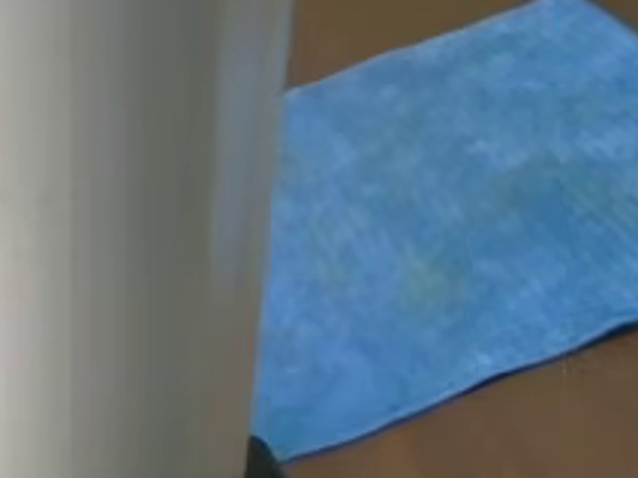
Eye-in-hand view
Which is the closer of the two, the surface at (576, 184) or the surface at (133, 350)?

I'd say the surface at (133, 350).

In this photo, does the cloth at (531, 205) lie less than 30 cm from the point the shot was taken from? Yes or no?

No

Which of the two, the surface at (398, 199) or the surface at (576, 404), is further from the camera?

The surface at (398, 199) is deeper.

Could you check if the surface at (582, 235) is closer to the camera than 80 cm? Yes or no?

Yes

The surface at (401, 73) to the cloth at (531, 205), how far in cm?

Roughly 16.6 cm in a straight line.

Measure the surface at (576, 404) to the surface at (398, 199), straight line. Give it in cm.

About 16.6 cm.

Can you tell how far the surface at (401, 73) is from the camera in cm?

The camera is 69.2 cm from the surface at (401, 73).

